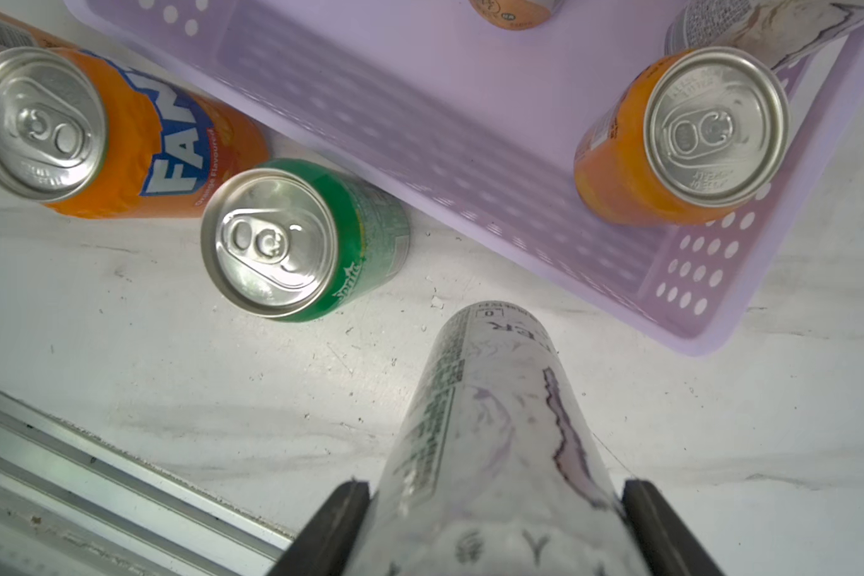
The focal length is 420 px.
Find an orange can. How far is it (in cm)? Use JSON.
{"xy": [89, 135], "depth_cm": 16.8}
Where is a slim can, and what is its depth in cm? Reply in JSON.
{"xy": [493, 540], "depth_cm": 5.6}
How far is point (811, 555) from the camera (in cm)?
29.1
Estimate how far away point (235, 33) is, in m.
0.268
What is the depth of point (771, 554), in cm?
29.1
